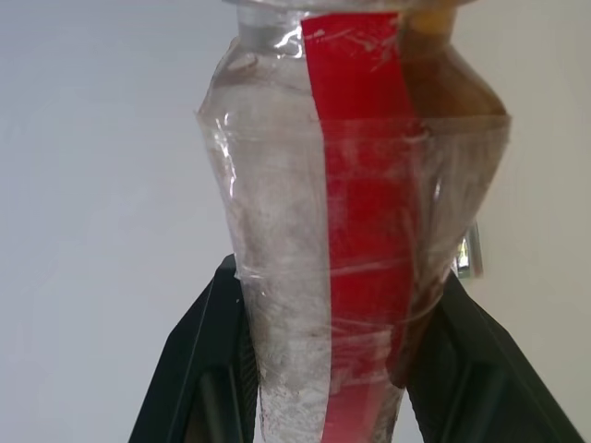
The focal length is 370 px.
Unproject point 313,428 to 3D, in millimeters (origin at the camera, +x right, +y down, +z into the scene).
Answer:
(4, 46, 80)

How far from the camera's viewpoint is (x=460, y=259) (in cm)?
42.5

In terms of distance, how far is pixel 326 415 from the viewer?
0.250ft

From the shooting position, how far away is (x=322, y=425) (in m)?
0.078

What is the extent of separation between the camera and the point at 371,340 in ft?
0.215

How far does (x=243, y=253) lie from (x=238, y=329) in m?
0.014

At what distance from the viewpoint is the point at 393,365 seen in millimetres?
69

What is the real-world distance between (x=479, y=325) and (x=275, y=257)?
0.038 meters

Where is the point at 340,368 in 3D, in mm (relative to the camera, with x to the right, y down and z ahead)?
(8, 28, 68)

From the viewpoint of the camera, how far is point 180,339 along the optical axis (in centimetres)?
6.4

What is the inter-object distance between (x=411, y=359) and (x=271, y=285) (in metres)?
0.032

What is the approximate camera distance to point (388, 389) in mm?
72

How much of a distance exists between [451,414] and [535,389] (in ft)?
0.047

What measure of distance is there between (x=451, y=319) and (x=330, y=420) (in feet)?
0.114

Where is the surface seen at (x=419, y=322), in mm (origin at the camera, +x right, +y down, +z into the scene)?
(23, 18, 66)

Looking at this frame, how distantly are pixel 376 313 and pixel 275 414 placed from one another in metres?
0.037

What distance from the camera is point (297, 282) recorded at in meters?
0.064

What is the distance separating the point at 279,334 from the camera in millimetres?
68
